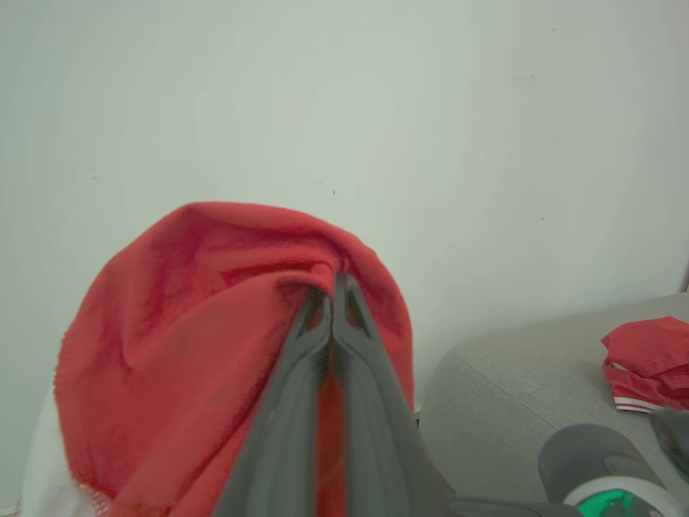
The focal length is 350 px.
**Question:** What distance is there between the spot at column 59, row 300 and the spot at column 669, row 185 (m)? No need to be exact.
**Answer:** Close to 1.50 m.

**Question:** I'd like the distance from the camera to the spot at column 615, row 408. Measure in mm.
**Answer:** It's about 475 mm away.

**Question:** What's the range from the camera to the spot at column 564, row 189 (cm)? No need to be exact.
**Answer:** About 85 cm from the camera.

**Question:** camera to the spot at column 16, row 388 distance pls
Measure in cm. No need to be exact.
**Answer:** 50 cm.

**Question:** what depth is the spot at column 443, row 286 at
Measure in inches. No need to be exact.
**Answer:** I'd say 31 in.

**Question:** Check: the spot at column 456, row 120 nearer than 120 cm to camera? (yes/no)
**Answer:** yes

